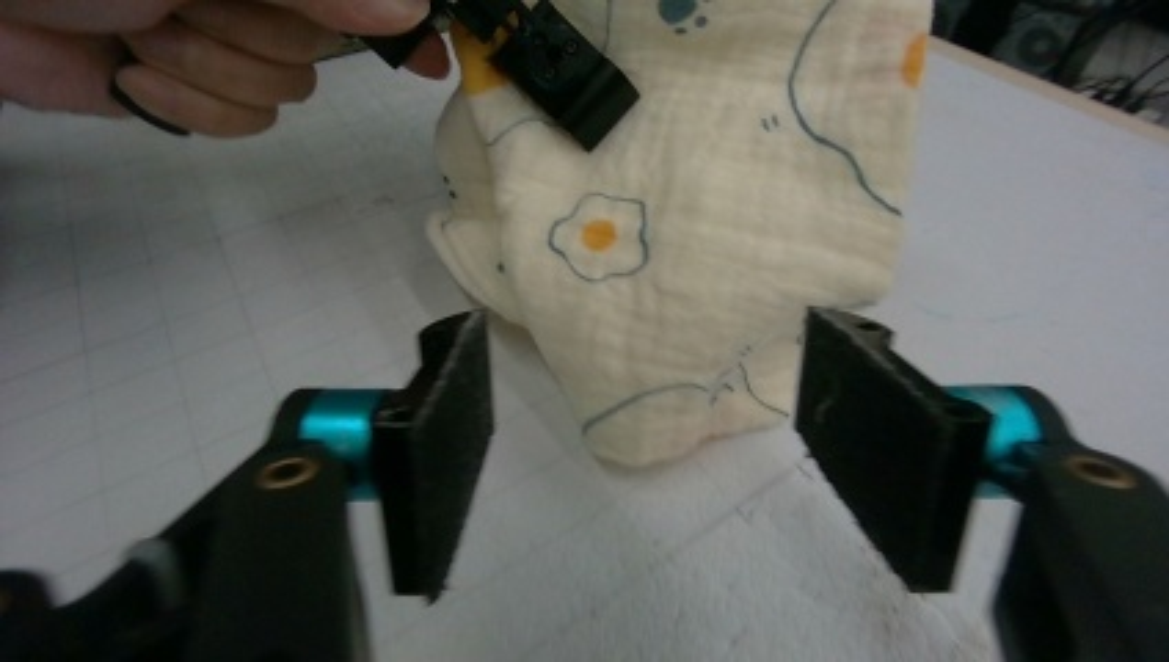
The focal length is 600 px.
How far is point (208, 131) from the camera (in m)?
0.178
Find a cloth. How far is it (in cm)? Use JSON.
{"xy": [704, 235], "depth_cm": 15.5}
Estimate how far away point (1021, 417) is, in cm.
7.0
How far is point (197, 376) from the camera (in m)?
0.190
